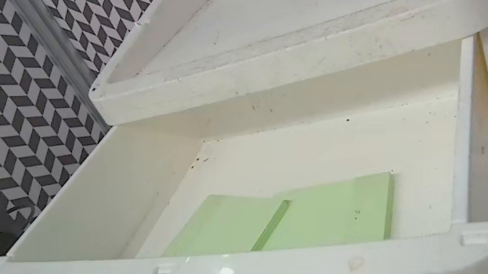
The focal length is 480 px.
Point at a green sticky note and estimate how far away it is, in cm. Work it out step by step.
Pixel: (335, 213)
Edge pixels: (282, 217), (392, 205)
Apparent size = sqrt((392 - 282)^2 + (217 - 205)^2) = 111 px
Actual size ≈ 6.4 cm
Distance from the camera = focal length * actual size / apparent size = 480 * 6.4 / 111 = 27.7 cm
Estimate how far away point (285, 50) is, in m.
0.259
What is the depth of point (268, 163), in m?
0.338
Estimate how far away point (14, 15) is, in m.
0.795
